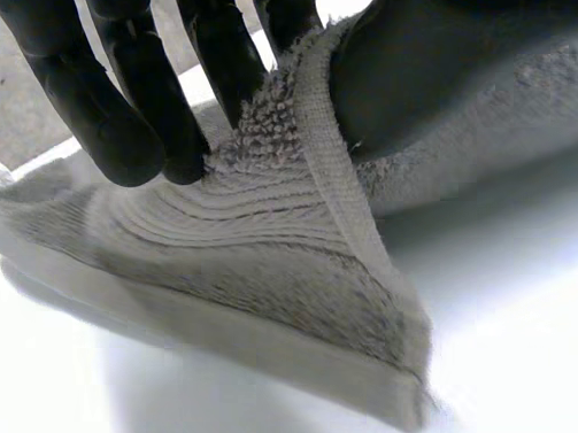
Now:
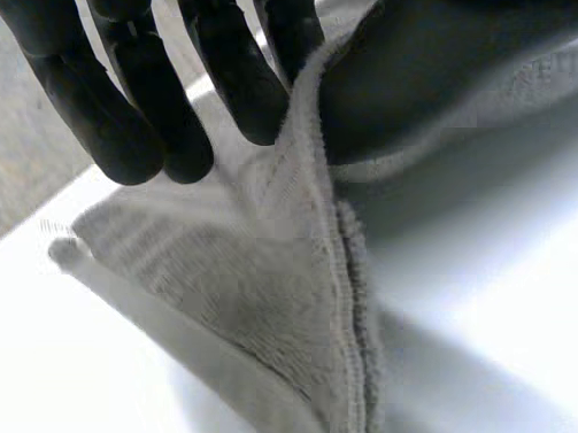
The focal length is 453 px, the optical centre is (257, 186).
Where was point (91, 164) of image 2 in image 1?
[48, 148]
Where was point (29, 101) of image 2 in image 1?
out of view
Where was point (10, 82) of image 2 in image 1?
out of view
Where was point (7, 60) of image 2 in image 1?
out of view
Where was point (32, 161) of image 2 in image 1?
out of view
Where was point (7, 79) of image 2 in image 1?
out of view
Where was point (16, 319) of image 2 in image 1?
out of view
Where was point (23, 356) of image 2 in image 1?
out of view
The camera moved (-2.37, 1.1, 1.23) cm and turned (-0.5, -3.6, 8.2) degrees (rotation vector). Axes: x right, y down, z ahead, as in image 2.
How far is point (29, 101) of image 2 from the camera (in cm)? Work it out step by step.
Match in image 1: out of view, so can't triangulate
Estimated depth: about 55.5 cm
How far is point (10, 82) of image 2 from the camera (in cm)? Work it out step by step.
Match in image 1: out of view, so can't triangulate
Estimated depth: about 54.1 cm
